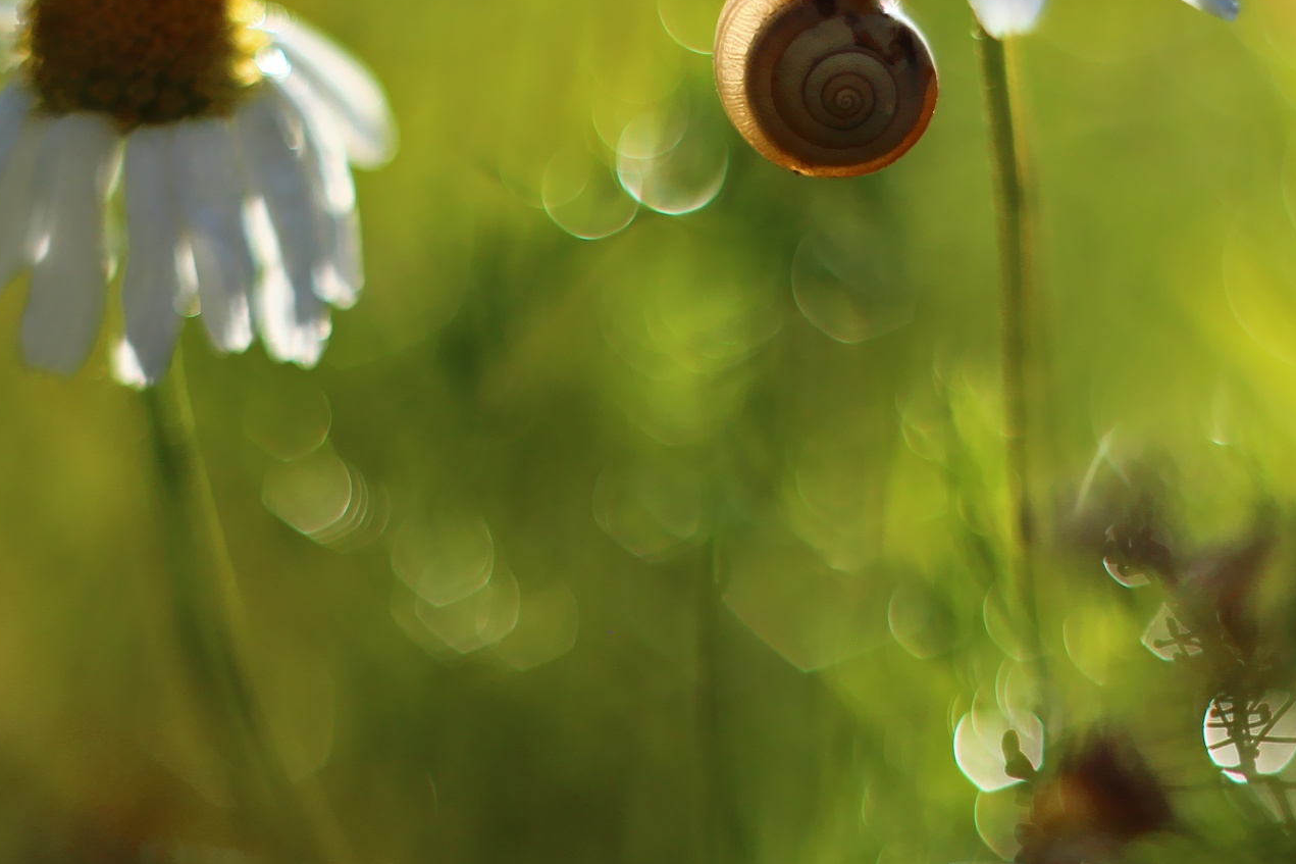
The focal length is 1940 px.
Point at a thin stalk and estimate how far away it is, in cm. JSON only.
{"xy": [1016, 323], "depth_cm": 7.3}
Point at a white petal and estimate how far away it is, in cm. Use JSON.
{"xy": [284, 227], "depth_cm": 8.5}
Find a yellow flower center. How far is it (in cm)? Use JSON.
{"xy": [143, 6], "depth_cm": 8.5}
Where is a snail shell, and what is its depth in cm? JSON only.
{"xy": [823, 56], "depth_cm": 7.0}
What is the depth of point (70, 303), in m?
0.082
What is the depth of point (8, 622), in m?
0.114
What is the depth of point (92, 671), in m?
0.113
